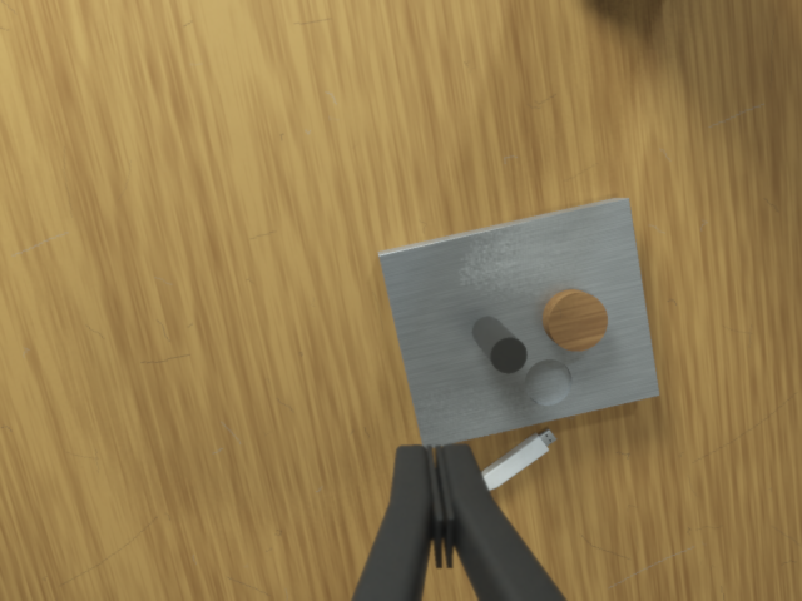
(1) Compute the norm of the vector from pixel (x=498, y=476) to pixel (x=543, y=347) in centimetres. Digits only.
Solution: 8
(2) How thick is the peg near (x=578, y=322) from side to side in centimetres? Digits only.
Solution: 3
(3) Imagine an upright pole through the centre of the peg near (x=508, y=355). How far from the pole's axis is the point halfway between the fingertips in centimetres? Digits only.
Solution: 4
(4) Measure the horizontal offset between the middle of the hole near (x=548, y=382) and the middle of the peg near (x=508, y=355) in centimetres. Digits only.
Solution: 4
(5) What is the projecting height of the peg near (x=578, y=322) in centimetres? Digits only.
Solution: 1
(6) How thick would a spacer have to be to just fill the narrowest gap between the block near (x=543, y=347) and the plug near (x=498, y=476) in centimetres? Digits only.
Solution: 1
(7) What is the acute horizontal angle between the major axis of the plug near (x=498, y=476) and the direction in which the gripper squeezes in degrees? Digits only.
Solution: 36
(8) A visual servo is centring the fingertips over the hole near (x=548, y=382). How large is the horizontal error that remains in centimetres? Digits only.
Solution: 8
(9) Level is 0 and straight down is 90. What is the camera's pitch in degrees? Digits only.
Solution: 80
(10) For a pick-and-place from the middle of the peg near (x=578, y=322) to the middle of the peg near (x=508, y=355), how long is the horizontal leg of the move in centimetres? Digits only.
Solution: 4
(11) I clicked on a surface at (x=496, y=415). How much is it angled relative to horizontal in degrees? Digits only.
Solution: 0
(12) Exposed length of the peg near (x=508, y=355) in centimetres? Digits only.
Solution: 5
